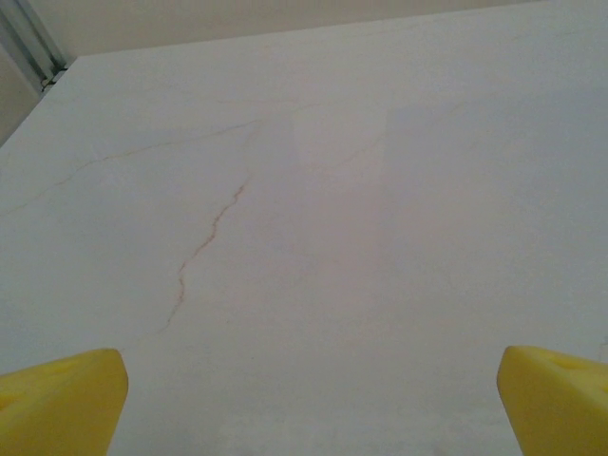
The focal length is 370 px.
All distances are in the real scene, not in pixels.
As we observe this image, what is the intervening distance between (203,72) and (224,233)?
0.651 ft

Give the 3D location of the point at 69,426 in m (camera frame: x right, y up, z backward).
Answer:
(-0.047, -0.040, -0.075)

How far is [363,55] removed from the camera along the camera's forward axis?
323 mm

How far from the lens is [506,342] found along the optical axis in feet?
0.50

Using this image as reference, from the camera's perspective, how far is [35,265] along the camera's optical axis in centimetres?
20.9

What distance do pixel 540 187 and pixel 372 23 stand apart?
24.8cm

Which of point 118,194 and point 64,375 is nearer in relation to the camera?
point 64,375

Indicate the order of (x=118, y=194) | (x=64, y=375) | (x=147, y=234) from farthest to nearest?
(x=118, y=194) > (x=147, y=234) > (x=64, y=375)

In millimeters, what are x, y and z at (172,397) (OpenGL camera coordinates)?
(-55, -70, -153)

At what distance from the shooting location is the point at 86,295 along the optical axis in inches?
7.56

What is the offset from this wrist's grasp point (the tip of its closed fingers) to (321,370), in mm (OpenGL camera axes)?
(5, -24, -60)

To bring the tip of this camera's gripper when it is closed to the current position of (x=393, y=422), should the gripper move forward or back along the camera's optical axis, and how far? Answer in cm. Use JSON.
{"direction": "forward", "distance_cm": 4.5}

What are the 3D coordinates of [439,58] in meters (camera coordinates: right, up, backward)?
(0.111, 0.139, -0.305)

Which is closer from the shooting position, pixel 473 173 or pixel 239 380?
pixel 239 380

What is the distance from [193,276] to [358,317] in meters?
0.09

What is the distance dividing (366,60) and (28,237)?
281 millimetres

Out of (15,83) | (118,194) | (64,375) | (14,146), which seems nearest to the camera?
(64,375)

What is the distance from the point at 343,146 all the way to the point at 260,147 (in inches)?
2.21

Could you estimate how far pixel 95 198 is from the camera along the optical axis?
24.1 cm

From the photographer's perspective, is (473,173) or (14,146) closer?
(473,173)

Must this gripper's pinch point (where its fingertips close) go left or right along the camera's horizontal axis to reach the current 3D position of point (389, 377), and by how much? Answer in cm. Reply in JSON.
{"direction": "right", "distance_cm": 3.2}

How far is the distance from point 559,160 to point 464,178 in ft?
0.19

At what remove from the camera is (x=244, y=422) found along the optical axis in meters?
0.14

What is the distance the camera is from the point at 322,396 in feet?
0.48

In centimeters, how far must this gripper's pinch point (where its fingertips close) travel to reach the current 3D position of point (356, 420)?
6.3

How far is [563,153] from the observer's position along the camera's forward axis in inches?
8.58

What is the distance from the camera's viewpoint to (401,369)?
0.493ft
